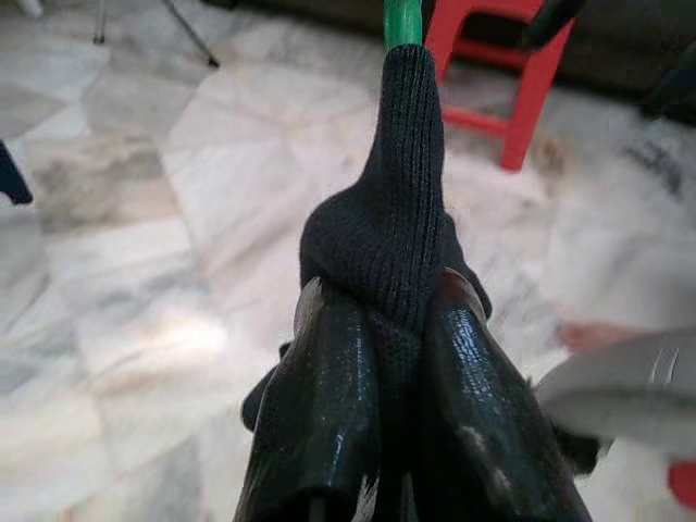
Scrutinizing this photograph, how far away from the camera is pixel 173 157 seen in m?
1.153

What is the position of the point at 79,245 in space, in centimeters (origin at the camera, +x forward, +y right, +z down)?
(100.6, -62.4, -3.7)

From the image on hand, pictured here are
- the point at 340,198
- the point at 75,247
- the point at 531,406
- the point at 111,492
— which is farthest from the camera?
the point at 75,247

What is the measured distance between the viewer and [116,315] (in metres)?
0.922

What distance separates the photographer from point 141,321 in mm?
917

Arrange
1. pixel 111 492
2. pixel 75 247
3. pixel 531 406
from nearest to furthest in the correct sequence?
pixel 531 406
pixel 111 492
pixel 75 247

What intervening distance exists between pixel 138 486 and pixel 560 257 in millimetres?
995

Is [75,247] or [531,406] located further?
[75,247]

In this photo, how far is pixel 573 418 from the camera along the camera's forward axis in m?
0.386

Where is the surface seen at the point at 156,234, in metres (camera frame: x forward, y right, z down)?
(1.025, -0.455, -0.063)

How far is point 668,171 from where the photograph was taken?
117.8cm

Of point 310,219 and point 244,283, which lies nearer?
point 310,219

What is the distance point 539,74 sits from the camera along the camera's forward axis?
1.011 metres

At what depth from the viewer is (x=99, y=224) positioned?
1.037m

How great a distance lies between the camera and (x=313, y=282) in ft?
0.287

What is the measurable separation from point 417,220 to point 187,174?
3.786ft

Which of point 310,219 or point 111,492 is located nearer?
point 310,219

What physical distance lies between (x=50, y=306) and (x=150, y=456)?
406mm

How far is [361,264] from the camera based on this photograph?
0.074 metres

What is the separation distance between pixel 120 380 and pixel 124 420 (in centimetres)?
8.1

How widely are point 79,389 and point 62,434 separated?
0.268 feet

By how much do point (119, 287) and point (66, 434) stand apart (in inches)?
11.89

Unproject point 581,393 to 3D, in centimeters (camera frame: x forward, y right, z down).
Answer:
(36.8, 19.5, 11.2)
